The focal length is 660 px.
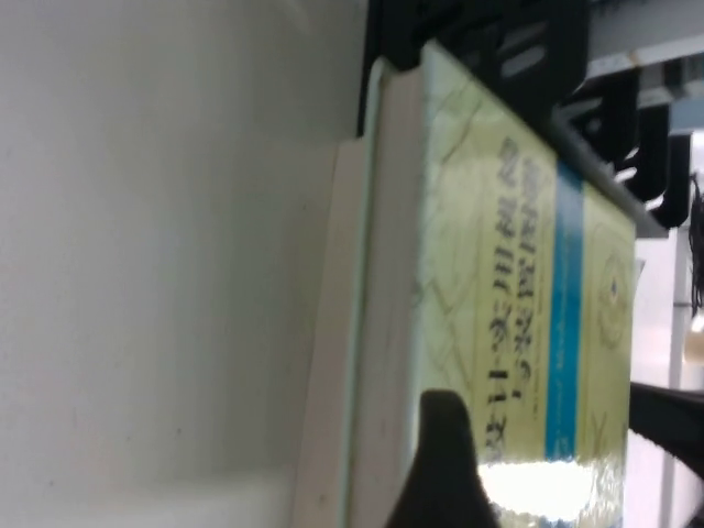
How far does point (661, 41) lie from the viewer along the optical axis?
27.8cm

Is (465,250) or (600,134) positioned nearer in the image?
(465,250)

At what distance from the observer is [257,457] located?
25.9 cm

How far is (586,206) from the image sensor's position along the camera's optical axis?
322 millimetres

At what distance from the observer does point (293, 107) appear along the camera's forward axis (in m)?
0.28

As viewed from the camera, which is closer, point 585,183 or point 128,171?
point 128,171

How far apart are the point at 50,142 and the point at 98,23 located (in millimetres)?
44

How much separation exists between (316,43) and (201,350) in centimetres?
14.9

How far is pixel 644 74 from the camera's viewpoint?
0.34 m

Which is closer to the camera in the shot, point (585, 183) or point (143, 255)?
point (143, 255)

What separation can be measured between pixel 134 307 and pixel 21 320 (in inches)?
1.45

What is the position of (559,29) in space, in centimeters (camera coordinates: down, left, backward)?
(-10.1, -8.8, -27.8)

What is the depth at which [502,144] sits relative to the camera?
0.836ft

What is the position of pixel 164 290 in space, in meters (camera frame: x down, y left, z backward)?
(0.006, 0.062, -0.225)

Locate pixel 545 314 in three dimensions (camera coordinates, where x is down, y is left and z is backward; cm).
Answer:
(1.7, -8.2, -27.9)

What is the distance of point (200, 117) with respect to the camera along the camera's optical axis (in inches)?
9.50

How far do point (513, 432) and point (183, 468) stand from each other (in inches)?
4.74

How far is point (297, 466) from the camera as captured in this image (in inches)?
10.98

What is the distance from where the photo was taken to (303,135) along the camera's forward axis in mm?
287

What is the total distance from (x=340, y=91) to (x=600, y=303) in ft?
0.54

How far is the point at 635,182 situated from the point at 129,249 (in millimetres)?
346
